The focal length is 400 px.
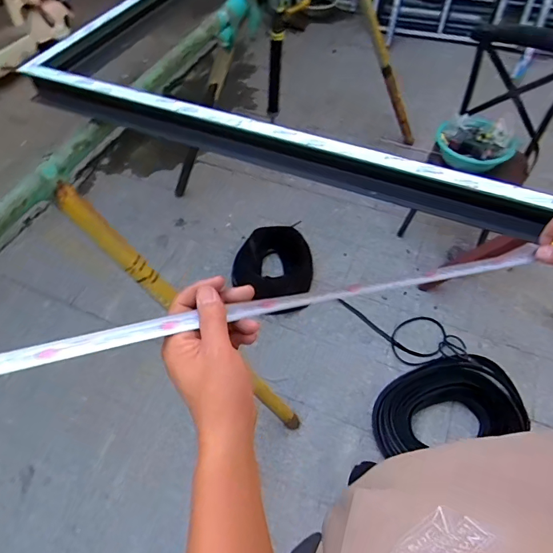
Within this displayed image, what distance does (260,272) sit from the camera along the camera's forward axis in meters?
2.04

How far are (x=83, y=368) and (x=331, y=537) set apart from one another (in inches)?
62.74

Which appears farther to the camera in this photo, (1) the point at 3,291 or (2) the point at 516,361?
(1) the point at 3,291

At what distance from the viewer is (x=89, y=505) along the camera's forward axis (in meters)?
1.44

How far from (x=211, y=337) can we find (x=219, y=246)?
1829 mm

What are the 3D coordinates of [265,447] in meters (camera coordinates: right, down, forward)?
(-0.040, 0.653, 1.535)

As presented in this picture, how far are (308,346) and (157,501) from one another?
32.69 inches

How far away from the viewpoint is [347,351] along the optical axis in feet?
5.85

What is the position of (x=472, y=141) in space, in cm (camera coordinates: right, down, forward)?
(86.0, -59.2, 176.9)

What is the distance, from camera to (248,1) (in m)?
1.40

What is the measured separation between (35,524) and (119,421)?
422 millimetres

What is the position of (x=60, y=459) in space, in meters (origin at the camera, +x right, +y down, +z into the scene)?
(-0.816, 0.693, 1.522)

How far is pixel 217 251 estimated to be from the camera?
7.042 ft

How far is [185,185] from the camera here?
7.826ft

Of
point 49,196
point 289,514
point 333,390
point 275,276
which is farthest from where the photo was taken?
point 275,276

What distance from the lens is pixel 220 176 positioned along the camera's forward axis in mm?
2239

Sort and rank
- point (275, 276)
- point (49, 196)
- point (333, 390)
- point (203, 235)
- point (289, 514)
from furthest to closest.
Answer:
point (203, 235), point (275, 276), point (333, 390), point (289, 514), point (49, 196)

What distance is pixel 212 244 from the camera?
2.15 metres

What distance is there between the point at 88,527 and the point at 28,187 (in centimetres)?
120.6

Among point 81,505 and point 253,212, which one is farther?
point 253,212

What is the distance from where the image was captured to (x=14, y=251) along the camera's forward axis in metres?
2.05

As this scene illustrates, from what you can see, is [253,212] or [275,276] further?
[253,212]

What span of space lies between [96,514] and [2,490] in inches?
14.69
